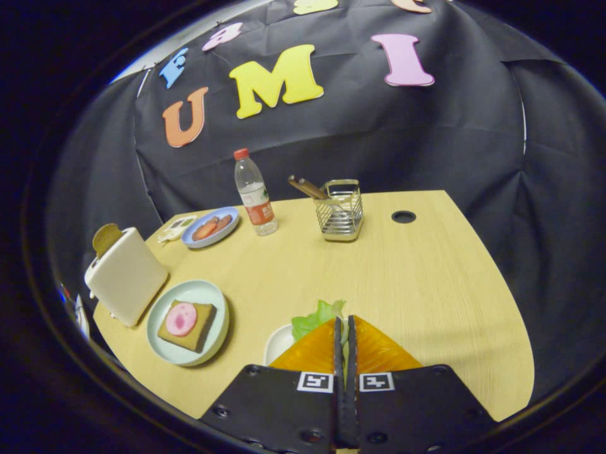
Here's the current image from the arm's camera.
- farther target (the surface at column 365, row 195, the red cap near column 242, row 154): the surface at column 365, row 195
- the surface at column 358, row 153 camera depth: 0.645 meters
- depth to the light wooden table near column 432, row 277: 0.255 meters
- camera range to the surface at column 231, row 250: 0.492 meters
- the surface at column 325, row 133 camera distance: 0.638 meters
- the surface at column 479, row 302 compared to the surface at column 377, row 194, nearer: the surface at column 479, row 302
